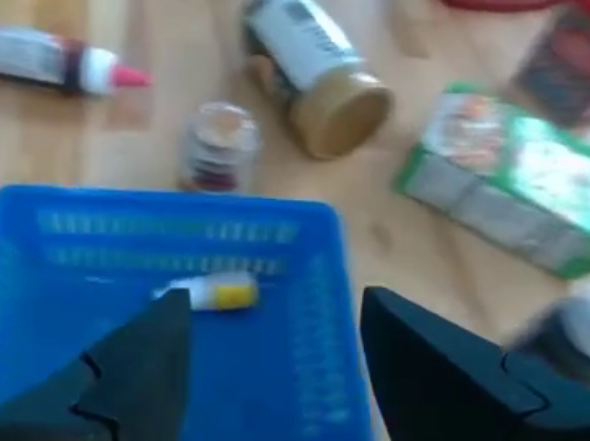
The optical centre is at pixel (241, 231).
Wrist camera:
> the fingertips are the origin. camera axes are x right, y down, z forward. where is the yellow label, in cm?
[-1.2, 1.4, 14.8]
